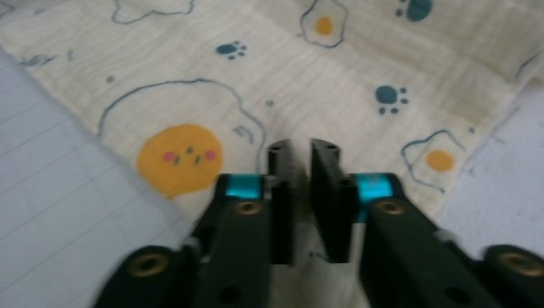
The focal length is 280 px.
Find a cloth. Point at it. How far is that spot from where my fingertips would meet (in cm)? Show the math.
Where the fingertips would meet: at (293, 169), depth: about 11.2 cm
Cloth: at (195, 80), depth: about 14.3 cm
Forward = object depth - fingertip depth = 14.3 - 11.2 = 3.1 cm
Right of the fingertips: about -4.8 cm
Down from the fingertips: about -4.4 cm
Distance = sqrt(forward^2 + right^2 + down^2) = sqrt(3.1^2 + (-4.8)^2 + (-4.4)^2) = 7.2 cm
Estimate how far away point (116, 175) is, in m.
0.12
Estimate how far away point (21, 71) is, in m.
0.15
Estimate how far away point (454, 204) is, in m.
0.11
